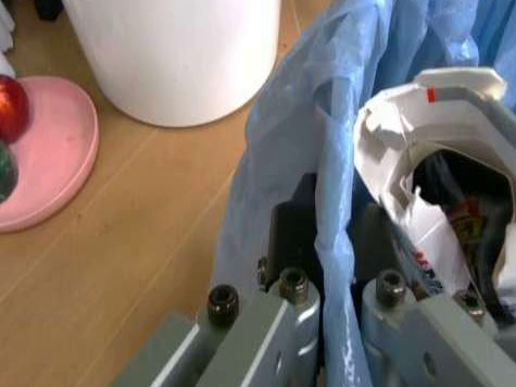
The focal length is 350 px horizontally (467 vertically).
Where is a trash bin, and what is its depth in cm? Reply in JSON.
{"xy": [173, 12], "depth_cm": 44.8}
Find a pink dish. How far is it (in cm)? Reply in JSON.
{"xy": [54, 153], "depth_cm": 54.1}
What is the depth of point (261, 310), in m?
0.082
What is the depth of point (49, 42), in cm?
64.6
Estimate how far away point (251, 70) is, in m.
0.578
